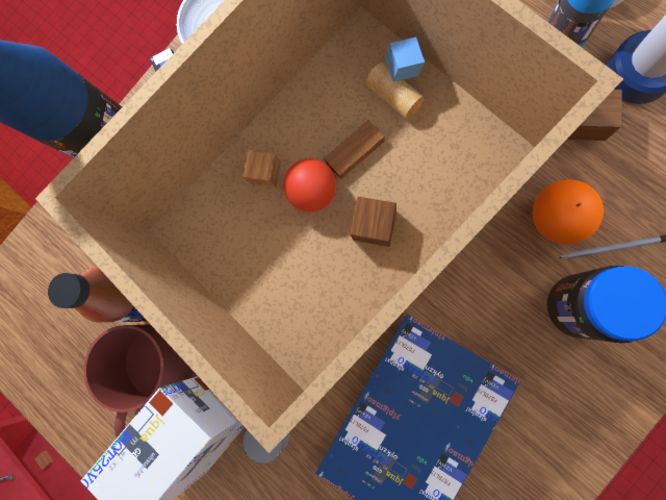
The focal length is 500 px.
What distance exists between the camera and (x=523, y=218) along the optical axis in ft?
1.80

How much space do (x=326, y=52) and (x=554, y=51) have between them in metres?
0.28

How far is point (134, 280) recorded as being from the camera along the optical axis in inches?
16.67

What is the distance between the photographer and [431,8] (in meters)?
0.49

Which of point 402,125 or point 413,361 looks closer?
point 413,361

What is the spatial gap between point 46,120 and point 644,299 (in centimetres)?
53.2

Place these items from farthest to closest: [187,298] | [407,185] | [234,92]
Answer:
[407,185]
[234,92]
[187,298]

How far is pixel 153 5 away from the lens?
5.128 feet

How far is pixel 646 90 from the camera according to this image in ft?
1.70

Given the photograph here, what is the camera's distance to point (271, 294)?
572 millimetres

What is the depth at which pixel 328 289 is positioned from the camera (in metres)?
0.56

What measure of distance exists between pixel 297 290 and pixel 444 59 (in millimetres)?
305

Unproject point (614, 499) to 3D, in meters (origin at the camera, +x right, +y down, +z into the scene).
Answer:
(0.685, 0.607, 1.213)

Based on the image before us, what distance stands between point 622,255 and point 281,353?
38.4 centimetres

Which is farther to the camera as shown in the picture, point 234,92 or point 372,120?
point 372,120

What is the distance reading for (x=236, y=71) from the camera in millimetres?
508

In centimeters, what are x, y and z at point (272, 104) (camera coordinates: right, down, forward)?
(-7.4, -17.6, 60.3)
